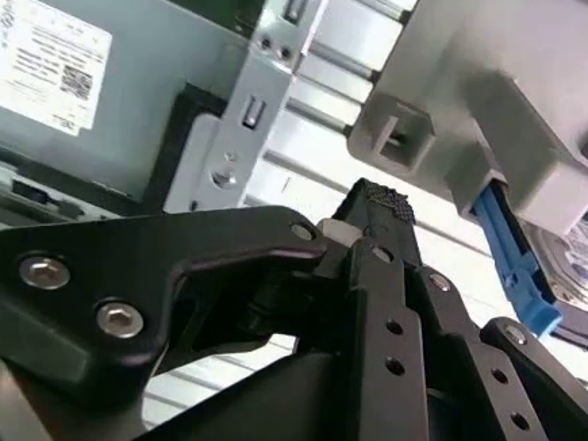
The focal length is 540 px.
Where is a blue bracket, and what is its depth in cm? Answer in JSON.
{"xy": [540, 315], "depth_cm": 23.8}
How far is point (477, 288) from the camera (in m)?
0.43
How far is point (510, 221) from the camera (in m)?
0.30
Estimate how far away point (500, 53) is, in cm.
32.6
